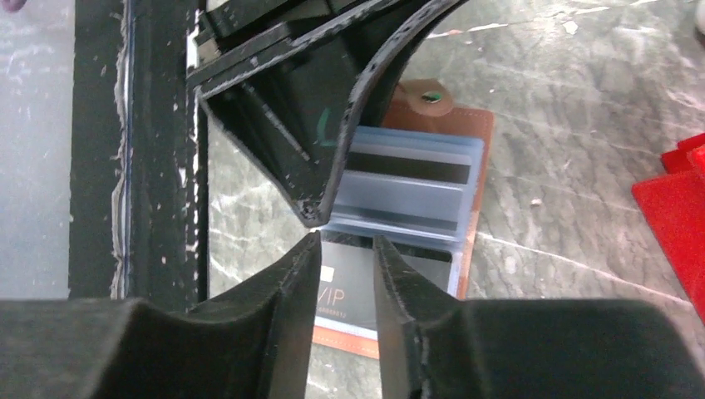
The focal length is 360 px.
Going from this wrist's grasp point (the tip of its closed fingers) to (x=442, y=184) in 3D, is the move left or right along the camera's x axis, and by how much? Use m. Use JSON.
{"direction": "right", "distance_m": 0.050}

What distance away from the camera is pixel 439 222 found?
205mm

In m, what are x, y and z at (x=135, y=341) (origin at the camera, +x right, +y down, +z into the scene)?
(-0.021, 0.013, 0.033)

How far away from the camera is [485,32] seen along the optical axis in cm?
23.3

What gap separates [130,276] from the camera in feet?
0.896

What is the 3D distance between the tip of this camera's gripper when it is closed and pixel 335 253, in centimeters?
8.1

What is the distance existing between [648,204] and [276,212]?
22.4cm

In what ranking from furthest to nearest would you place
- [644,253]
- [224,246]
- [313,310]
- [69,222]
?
[69,222] → [224,246] → [644,253] → [313,310]

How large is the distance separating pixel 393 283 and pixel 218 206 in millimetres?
207

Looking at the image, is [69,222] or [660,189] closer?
[660,189]

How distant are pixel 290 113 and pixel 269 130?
0.045 ft

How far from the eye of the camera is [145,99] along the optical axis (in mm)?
285

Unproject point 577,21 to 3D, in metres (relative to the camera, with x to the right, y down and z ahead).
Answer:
(0.135, -0.109, 0.221)

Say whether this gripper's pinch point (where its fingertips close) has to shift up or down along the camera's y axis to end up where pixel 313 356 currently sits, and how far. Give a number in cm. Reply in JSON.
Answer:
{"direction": "down", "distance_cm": 8.6}

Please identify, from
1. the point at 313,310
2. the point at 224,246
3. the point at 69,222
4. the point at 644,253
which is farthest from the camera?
the point at 69,222

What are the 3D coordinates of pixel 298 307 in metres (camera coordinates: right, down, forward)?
(-0.016, 0.029, 0.095)

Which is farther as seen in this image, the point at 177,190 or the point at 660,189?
the point at 177,190

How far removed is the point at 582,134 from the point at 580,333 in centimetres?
22.2

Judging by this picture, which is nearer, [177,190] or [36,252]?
[177,190]

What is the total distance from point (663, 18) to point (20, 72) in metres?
0.491

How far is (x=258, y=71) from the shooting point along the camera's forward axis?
131 millimetres

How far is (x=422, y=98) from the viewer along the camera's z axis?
234mm

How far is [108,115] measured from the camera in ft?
0.947

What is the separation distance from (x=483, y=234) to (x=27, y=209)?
0.363 metres

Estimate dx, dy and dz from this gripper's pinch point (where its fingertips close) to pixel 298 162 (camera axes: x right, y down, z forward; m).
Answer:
(-0.021, -0.034, 0.011)

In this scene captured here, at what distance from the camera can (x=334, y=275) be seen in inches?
8.94

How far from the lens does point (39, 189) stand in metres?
0.299
